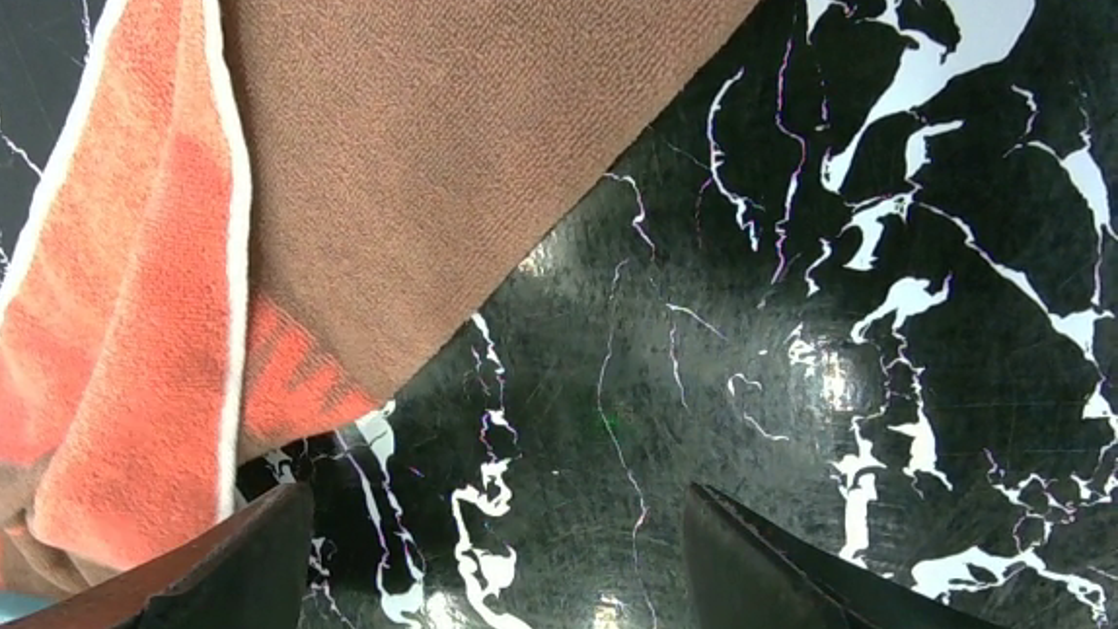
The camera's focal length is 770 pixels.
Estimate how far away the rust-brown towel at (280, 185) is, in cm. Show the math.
Physical span ≈ 13.3 cm
Opposite edges: (100, 19), (445, 337)
Span in the image = √((445 − 100)² + (337 − 19)²) = 469 px
Distance = focal length × physical span / span in the image = 770 × 13.3 / 469 = 21.8 cm
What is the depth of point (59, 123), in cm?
24.1
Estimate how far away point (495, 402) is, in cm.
22.9
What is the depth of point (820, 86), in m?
0.161
